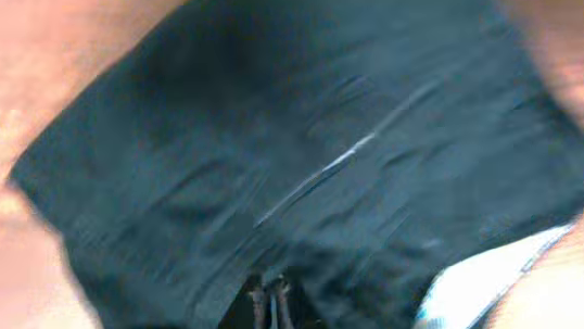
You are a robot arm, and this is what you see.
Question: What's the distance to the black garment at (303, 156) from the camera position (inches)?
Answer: 8.4

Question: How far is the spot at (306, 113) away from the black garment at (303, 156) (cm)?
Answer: 2.7

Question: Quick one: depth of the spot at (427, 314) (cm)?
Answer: 23.1

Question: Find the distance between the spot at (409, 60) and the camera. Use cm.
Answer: 23.1

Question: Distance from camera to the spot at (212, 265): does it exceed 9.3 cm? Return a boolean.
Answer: True

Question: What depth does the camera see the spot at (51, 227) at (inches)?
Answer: 7.6

